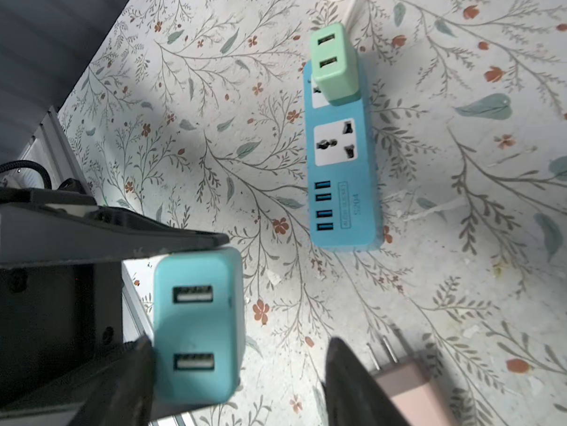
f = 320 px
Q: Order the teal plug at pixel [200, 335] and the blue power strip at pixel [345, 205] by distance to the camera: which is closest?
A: The teal plug.
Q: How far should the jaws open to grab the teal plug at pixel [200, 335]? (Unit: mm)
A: Roughly 27 mm.
